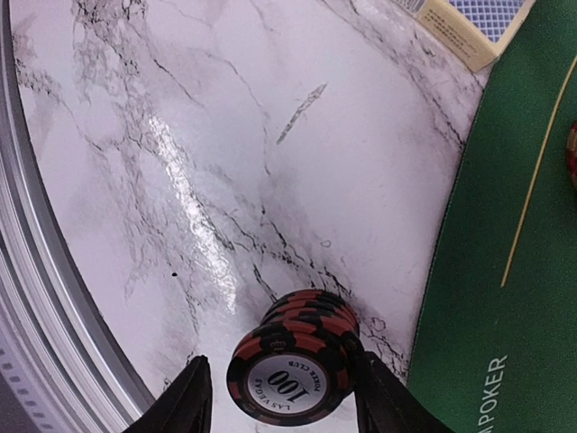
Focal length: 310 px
If I'm looking through this camera, how far away is the surface at column 471, row 253? approx. 4.3 inches
The surface at column 208, row 410 is how far from the camera? approx. 3.4 inches
What depth would a depth sensor at the camera report for the surface at column 184, row 88? approx. 4.4 inches
Please report the distance between the lens and the surface at column 197, row 166. approx. 4.5 inches
How far would I have to move to get from the surface at column 542, row 277 to the surface at column 208, row 410 in a straight line? approx. 5.9 inches
How far from the camera would you say the surface at column 99, row 45 is? approx. 4.4 inches
Give the depth of the surface at column 542, row 277 relative to the camera. approx. 4.2 inches
Tell me the distance from the camera to the surface at column 261, row 305. approx. 4.7 inches
